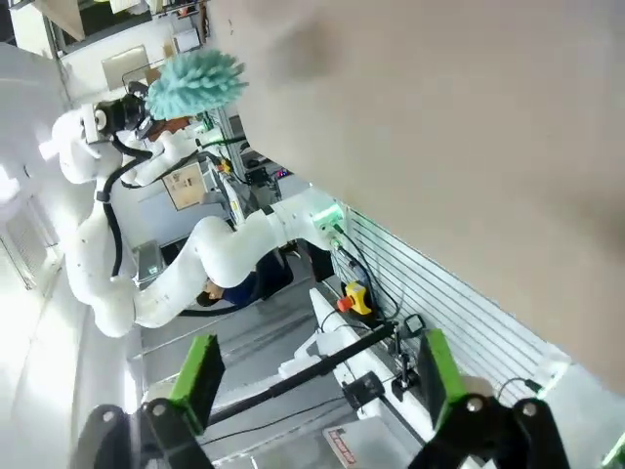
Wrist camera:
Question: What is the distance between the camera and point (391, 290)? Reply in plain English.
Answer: Its depth is about 0.88 m.

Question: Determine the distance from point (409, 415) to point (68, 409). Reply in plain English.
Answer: approx 2.59 m

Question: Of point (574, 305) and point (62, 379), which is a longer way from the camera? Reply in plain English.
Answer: Point (62, 379), it's more distant.

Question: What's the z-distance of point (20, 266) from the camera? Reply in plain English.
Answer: Maybe 2.18 m.

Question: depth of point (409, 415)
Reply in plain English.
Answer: About 0.81 m from the camera.

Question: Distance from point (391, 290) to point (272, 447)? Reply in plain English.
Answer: Approximately 2.99 m.

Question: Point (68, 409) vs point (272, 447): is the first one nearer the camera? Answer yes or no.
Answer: Yes.

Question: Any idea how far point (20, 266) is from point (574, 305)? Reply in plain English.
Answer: 3.25 m or so.

